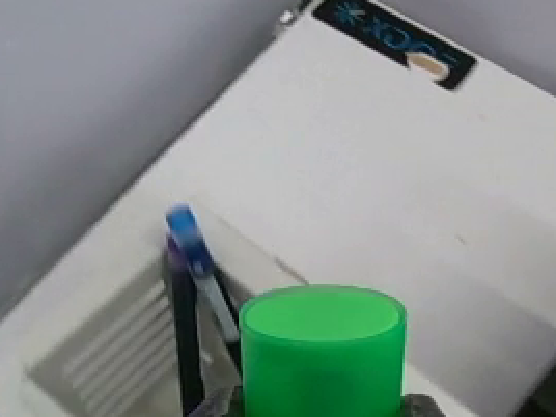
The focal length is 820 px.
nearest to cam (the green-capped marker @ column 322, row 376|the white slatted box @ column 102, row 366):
green-capped marker
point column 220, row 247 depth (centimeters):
30.5
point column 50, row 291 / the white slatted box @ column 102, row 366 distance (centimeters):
13.8
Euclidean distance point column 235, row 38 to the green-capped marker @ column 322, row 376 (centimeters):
46.6
